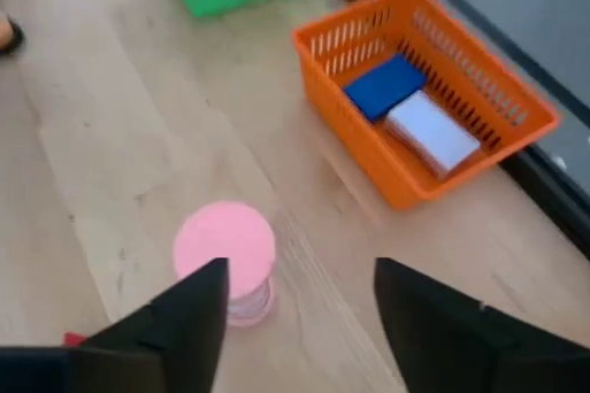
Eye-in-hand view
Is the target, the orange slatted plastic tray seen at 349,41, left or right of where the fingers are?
To grasp the orange slatted plastic tray seen at 349,41, the jaws have to slide right.

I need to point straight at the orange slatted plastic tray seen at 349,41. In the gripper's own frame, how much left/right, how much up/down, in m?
Aligning the claw with the orange slatted plastic tray seen at 349,41 in the gripper's frame takes 0.05 m right and 0.07 m up.

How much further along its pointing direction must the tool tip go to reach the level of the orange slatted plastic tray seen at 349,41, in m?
To be level with the orange slatted plastic tray seen at 349,41, the gripper must still advance 0.22 m.

